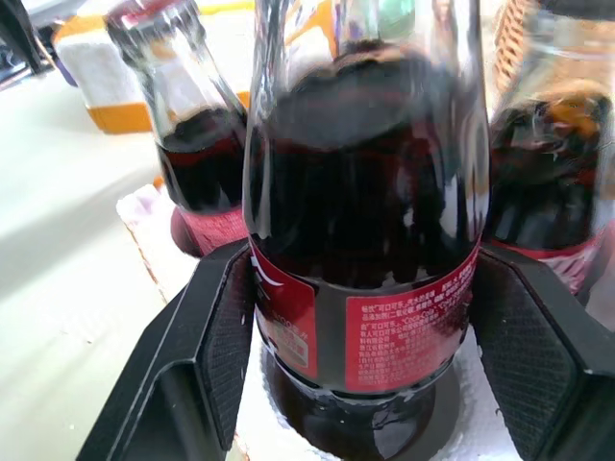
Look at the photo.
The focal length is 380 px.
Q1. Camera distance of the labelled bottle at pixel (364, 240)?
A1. Relative to the camera, the labelled bottle at pixel (364, 240) sits at a depth of 6.3 centimetres.

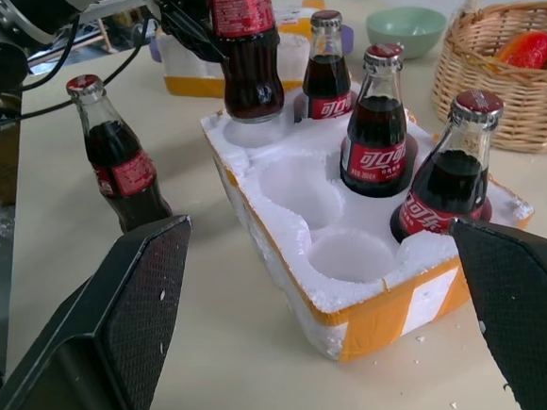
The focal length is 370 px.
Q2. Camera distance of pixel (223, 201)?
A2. Relative to the camera, pixel (223, 201) sits at a depth of 42.8 centimetres.

